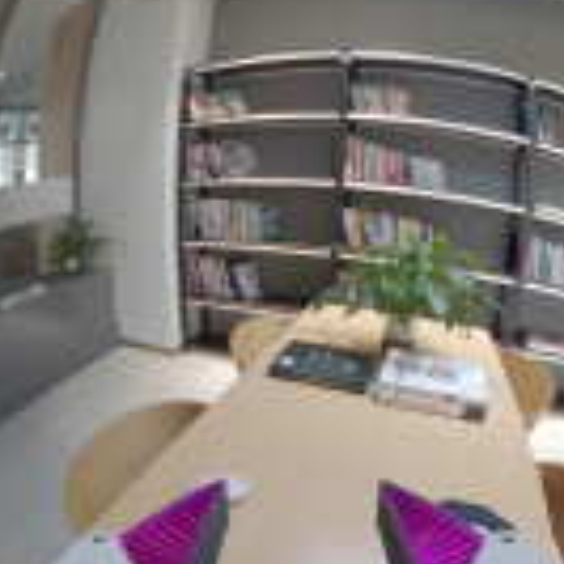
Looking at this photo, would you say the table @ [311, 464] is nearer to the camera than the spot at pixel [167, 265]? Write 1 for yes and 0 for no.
1
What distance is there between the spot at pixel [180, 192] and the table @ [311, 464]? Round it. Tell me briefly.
Best guess: 2.3 m.
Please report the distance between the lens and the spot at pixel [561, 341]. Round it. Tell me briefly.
The camera is 1.9 m from the spot at pixel [561, 341].
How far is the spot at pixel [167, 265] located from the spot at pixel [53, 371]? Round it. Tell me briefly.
About 1.1 m apart.
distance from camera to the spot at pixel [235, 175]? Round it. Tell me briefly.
About 2.4 m.
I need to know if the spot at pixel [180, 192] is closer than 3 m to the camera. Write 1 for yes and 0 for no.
1
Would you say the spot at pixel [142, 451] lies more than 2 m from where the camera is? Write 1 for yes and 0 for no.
0
